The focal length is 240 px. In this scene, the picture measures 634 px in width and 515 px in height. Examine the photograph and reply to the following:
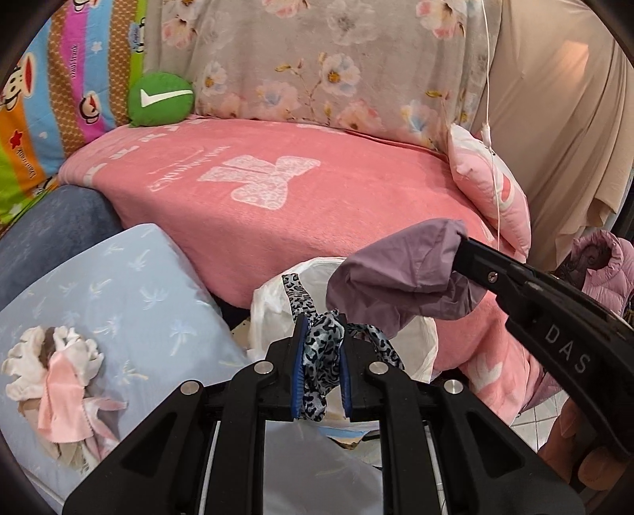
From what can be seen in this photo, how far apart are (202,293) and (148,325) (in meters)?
0.095

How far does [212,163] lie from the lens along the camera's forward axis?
52.3 cm

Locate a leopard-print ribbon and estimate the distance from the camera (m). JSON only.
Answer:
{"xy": [319, 359], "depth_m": 0.100}

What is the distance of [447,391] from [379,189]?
518 millimetres

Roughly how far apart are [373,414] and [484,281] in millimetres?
81

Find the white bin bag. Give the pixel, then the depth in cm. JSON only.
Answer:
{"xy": [274, 305], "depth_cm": 30.0}

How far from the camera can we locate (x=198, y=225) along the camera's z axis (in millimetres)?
411

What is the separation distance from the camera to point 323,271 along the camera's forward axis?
0.382m

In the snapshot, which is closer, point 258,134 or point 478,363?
point 478,363

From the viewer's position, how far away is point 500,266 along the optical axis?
0.300 ft

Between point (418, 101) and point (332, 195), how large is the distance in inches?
23.31

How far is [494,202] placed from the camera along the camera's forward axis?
51.6 centimetres

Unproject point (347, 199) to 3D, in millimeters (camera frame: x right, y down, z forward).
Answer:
(50, -121, 479)

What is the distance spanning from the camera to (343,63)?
66.3 centimetres

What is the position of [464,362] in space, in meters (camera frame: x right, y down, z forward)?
(0.317, 0.230, 0.441)

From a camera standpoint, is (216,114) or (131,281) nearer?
(131,281)

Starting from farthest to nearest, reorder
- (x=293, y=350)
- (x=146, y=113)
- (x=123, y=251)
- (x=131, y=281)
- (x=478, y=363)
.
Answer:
(x=146, y=113)
(x=478, y=363)
(x=123, y=251)
(x=131, y=281)
(x=293, y=350)

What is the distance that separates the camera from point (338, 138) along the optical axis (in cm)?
77.5

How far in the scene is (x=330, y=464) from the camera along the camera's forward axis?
177mm
